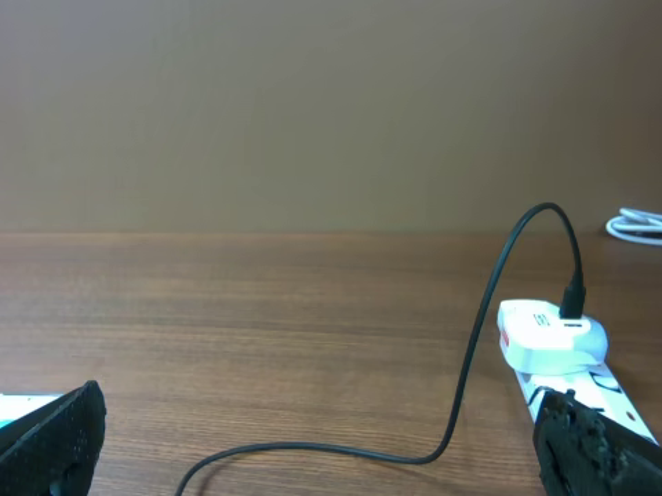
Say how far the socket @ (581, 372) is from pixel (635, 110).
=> 390 millimeters
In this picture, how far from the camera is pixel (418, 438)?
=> 317 millimeters
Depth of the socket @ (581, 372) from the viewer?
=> 331 millimeters
